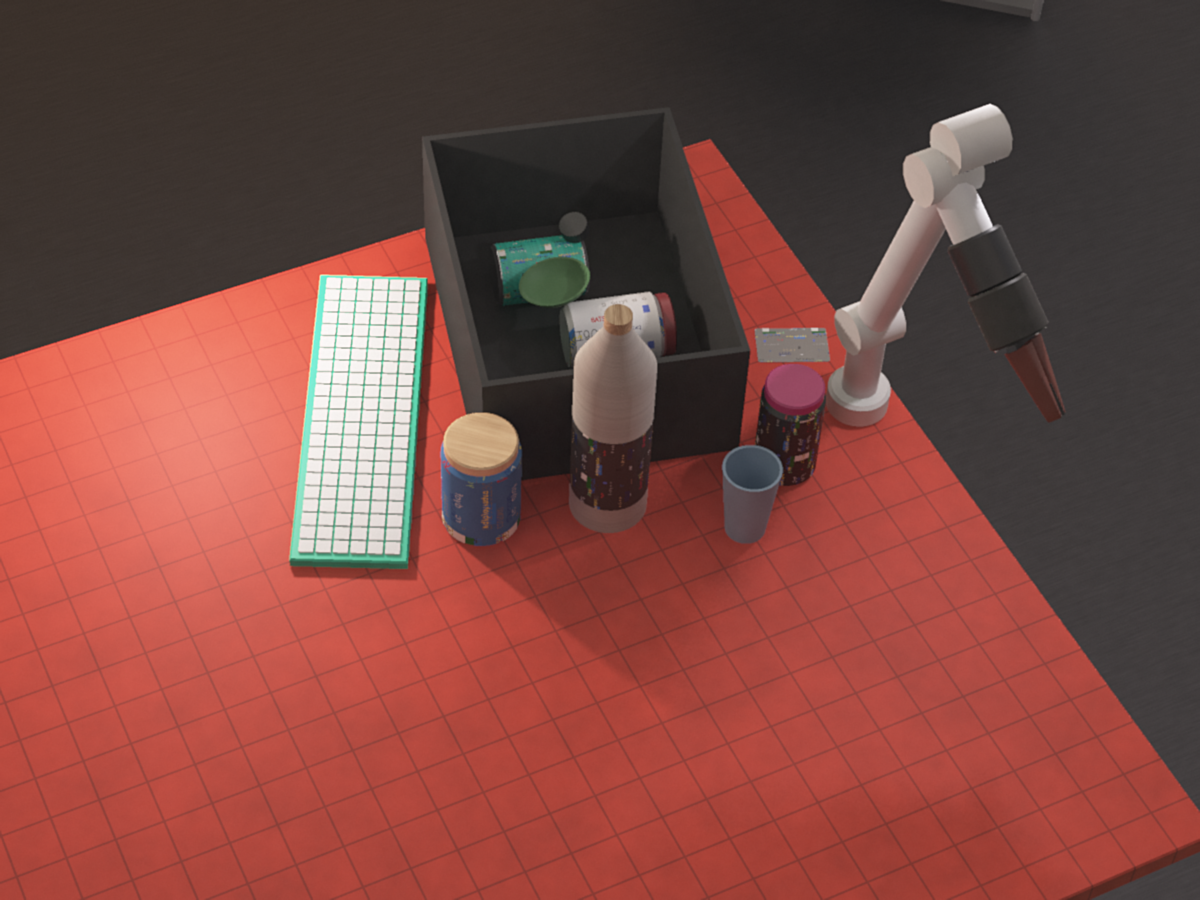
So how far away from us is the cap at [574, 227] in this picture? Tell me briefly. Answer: Estimated at 2.98m.
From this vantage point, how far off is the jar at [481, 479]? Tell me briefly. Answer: Maybe 2.70m.
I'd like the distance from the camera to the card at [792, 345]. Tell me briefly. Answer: It's about 3.00m away.
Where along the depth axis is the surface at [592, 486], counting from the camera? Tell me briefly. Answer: I'd say 2.75m.
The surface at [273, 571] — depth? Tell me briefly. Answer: Its depth is about 2.76m.
